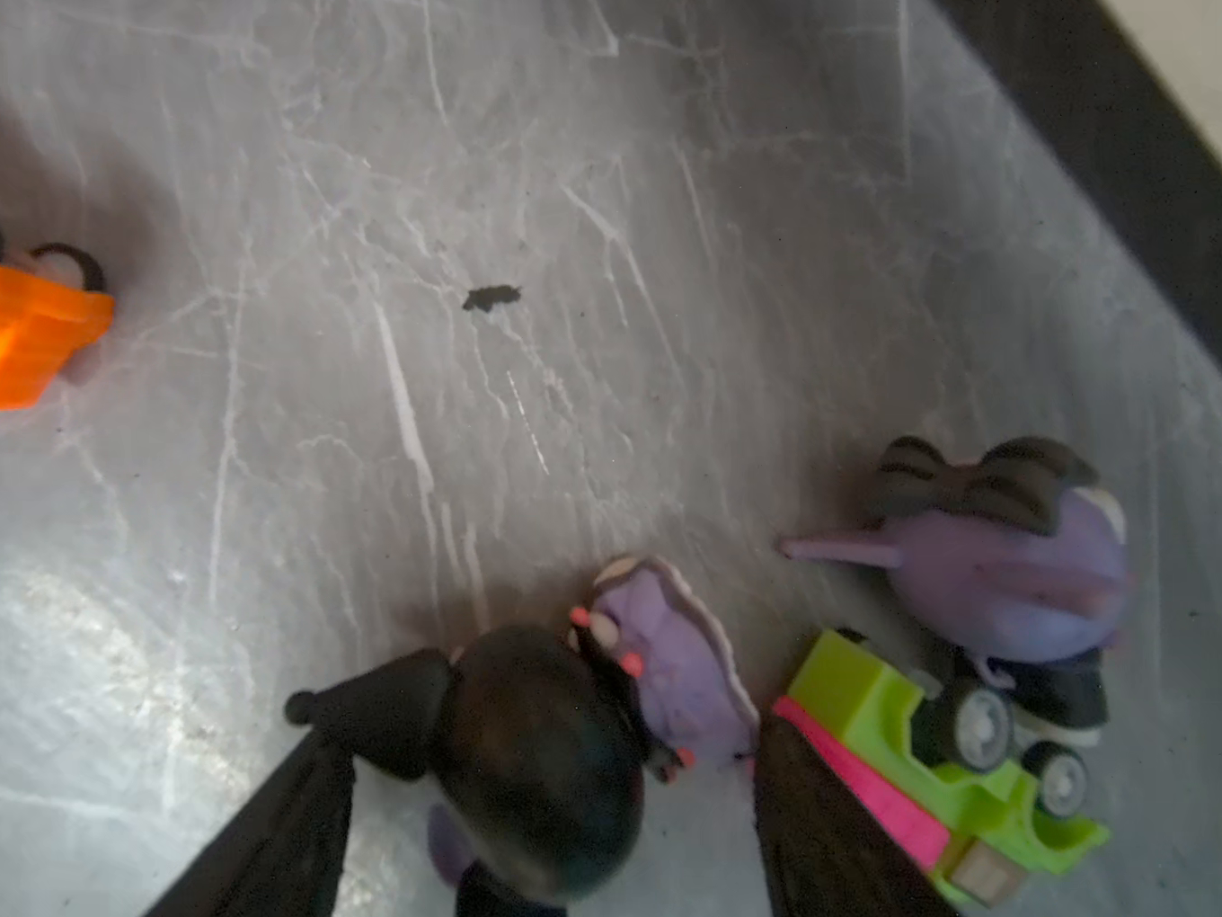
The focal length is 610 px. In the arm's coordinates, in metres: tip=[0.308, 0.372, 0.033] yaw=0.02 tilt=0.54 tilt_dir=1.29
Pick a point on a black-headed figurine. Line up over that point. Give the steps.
Black-headed figurine: pixel (538, 779)
Where the gripper would land: (541, 749)
Error right in the picture ≈ -0.002 m
Error up in the picture ≈ -0.001 m
Picture right, in the arm's axes = (cos(yaw), sin(yaw)) = (cos(0.02), sin(0.02)) = (1.000, 0.020)
Picture up, in the arm's axes = (-sin(yaw), cos(yaw)) = (-0.020, 1.000)
Move = error right × picture right + error up × picture up = -0.002 × (1.000, 0.020) + (-0.001) × (-0.020, 1.000) = (-0.002, -0.001) m
New position = tip + move = (0.308, 0.372) + (-0.002, -0.001) = (0.306, 0.371) m
Distance to move = √((-0.002)² + (-0.001)²) = 0.002 m
Lined up already (within 0.02 m)? 0.002 < 0.02, so yes
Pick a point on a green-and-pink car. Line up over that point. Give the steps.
Green-and-pink car: pixel (929, 751)
Where the gripper would land: (541, 749)
Error right in the picture ≈ 0.062 m
Error up in the picture ≈ -0.002 m
Picture right, in the arm's axes = (cos(yaw), sin(yaw)) = (cos(0.02), sin(0.02)) = (1.000, 0.020)
Picture up, in the arm's axes = (-sin(yaw), cos(yaw)) = (-0.020, 1.000)
Move = error right × picture right + error up × picture up = 0.062 × (1.000, 0.020) + (-0.002) × (-0.020, 1.000) = (0.062, -0.001) m
New position = tip + move = (0.308, 0.372) + (0.062, -0.001) = (0.370, 0.371) m
Distance to move = √(0.062² + (-0.001)²) = 0.062 m
Lined up already (within 0.02 m)? 0.062 ≥ 0.02, so no
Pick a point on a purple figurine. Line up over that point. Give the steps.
Purple figurine: pixel (1014, 573)
Where the gripper would land: (541, 749)
Error right in the picture ≈ 0.073 m
Error up in the picture ≈ 0.026 m
Picture right, in the arm's axes = (cos(yaw), sin(yaw)) = (cos(0.02), sin(0.02)) = (1.000, 0.020)
Picture up, in the arm's axes = (-sin(yaw), cos(yaw)) = (-0.020, 1.000)
Move = error right × picture right + error up × picture up = 0.073 × (1.000, 0.020) + 0.026 × (-0.020, 1.000) = (0.072, 0.027) m
New position = tip + move = (0.308, 0.372) + (0.072, 0.027) = (0.380, 0.399) m
Distance to move = √(0.072² + 0.027²) = 0.077 m
Lined up already (within 0.02 m)? 0.077 ≥ 0.02, so no
